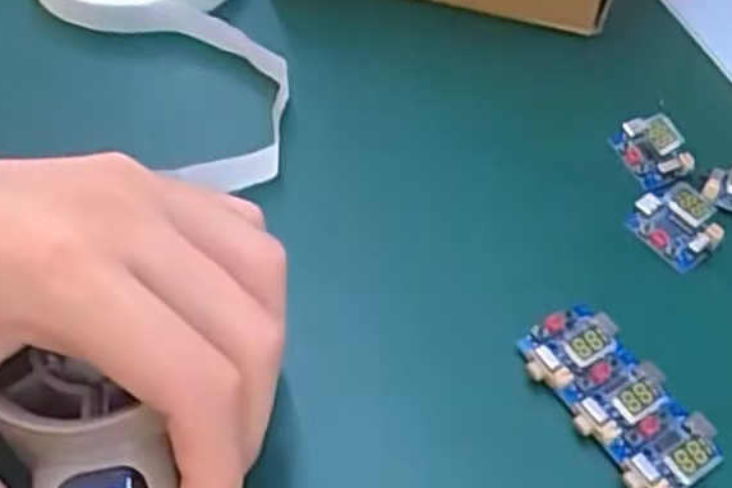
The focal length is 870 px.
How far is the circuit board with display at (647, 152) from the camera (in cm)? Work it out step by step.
Edges: (630, 119), (673, 183)
True size ≈ 3.0 cm
Size in the image = √((673 - 630)² + (183 - 119)²) = 77 px
Distance = focal length × true size / size in the image = 870 × 3.0 / 77 = 33.9 cm
